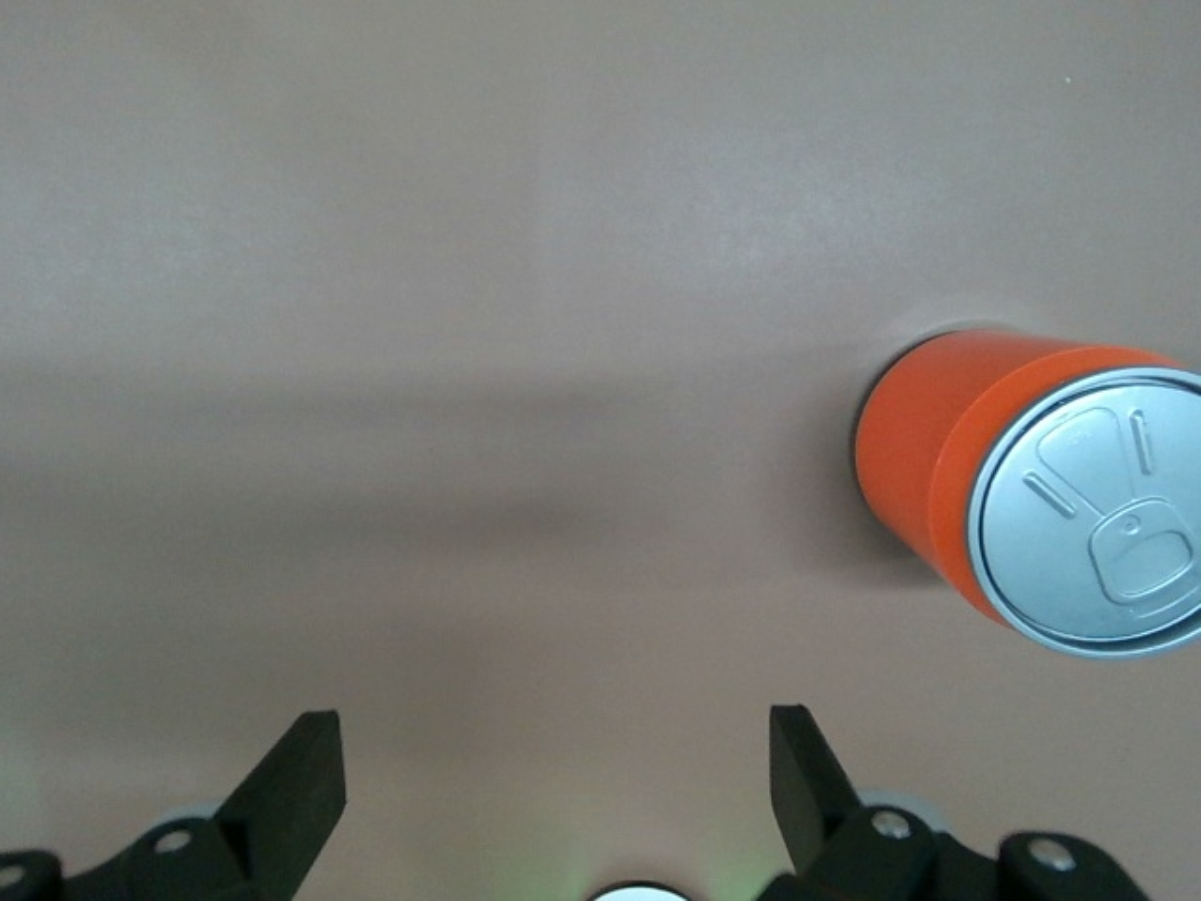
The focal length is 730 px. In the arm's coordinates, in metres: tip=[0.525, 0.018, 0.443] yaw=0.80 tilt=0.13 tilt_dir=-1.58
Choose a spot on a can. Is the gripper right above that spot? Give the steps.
Can: at (1027, 460)
Going straight down, the gripper lands at: (637, 414)
Gap right in the picture ~ 0.220 m
Gap up in the picture ~ 0.003 m
Picture right, in the arm's axes = (cos(yaw), sin(yaw)) = (cos(0.80), sin(0.80)) = (0.697, 0.717)
Picture up, in the arm's axes = (-sin(yaw), cos(yaw)) = (-0.717, 0.697)
Move = gap right * picture right + gap up * picture up = 0.220 * (0.697, 0.717) + 0.003 * (-0.717, 0.697) = (0.151, 0.160) m
Goal = tip + move = (0.525, 0.018) + (0.151, 0.160) = (0.676, 0.178) m
Length of the move = sqrt(0.151**2 + 0.160**2) = 0.220 m
Lined up (within 0.02 m)? 0.220 >= 0.02, so no
